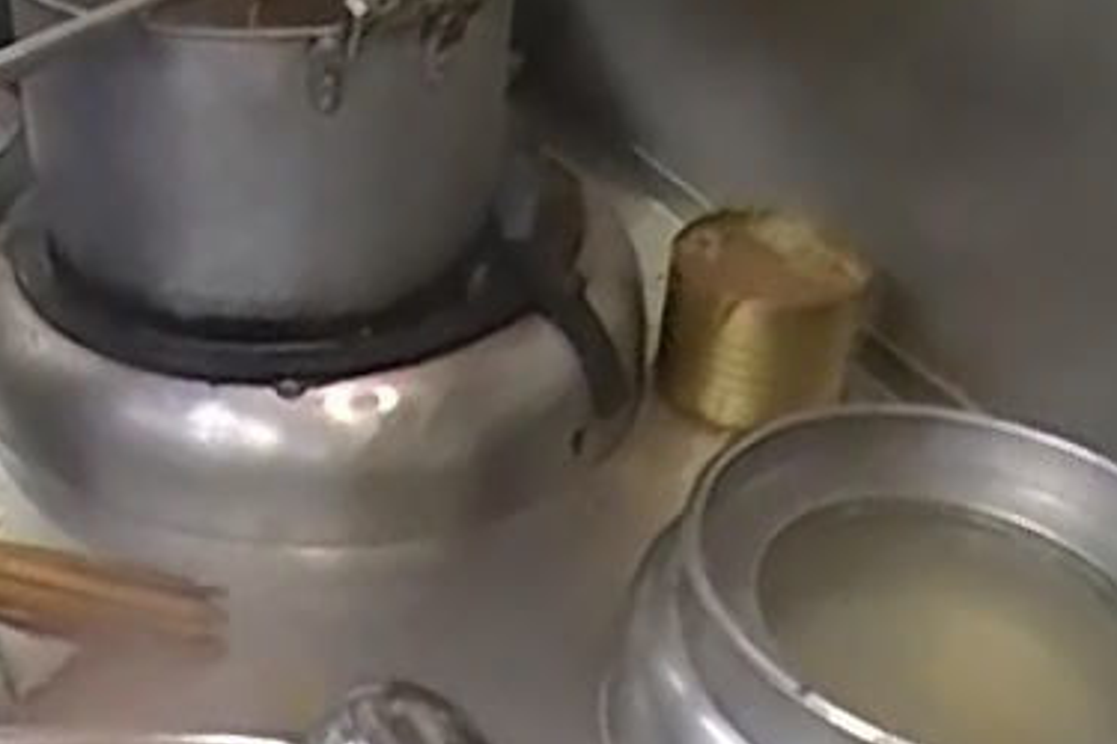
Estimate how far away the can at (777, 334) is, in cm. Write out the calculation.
Edges: (745, 209), (745, 431)
Physical size: about 17.6 cm
Size in the image = 431 - 209 = 222 px
Focal length: about 1670 px
Distance from the camera = focal length * physical size / size in the image = 1670 * 17.6 / 222 = 132.4 cm
